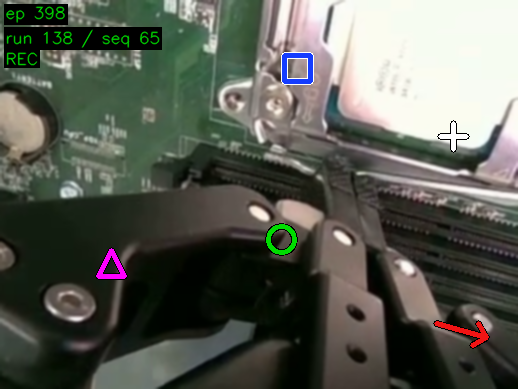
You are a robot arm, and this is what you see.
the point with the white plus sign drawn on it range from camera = 13.6 cm
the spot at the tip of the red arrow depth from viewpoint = 10.6 cm
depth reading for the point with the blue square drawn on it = 14.0 cm
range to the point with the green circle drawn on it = 11.1 cm
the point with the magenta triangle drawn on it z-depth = 8.1 cm
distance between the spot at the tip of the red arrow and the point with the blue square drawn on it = 7.6 cm
